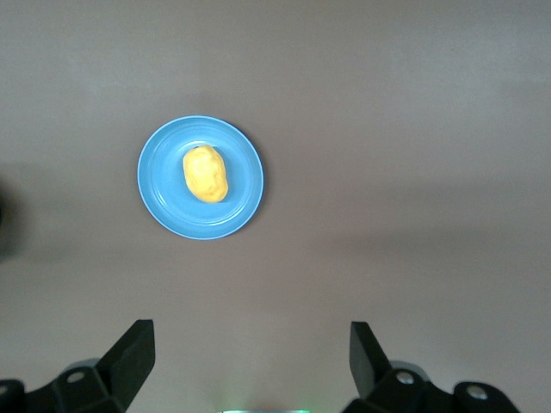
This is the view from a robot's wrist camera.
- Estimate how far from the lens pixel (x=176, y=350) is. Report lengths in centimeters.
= 63.2
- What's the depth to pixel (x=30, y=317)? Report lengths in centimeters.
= 61.6
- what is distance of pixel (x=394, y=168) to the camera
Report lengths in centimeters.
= 54.4
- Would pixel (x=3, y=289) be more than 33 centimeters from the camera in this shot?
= yes
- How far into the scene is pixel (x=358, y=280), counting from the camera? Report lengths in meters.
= 0.594
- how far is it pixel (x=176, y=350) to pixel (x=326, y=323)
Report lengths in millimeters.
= 291
